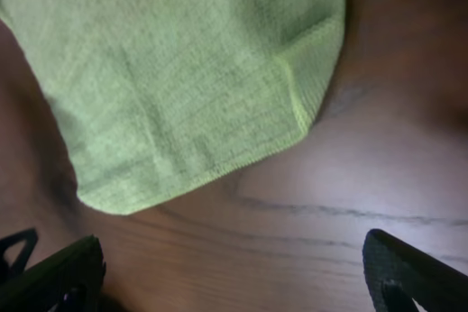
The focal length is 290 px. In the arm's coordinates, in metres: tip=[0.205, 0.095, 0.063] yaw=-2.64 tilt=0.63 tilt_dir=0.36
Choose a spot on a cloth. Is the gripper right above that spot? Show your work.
Cloth: pixel (184, 71)
Where the gripper would land: (314, 174)
Error right in the image ≈ -0.086 m
Error up in the image ≈ 0.048 m
Image right, in the arm's axes = (cos(yaw), sin(yaw)) = (cos(-2.64), sin(-2.64)) = (-0.877, -0.481)
Image up, in the arm's axes = (-sin(yaw), cos(yaw)) = (0.481, -0.877)
Move = error right × image right + error up × image up = -0.086 × (-0.877, -0.481) + 0.048 × (0.481, -0.877) = (0.099, -0.001) m
New position = tip + move = (0.205, 0.095) + (0.099, -0.001) = (0.304, 0.094) m
Length of the move = √(0.099² + (-0.001)²) = 0.099 m
Lined up (within 0.02 m)? 0.099 ≥ 0.02, so no
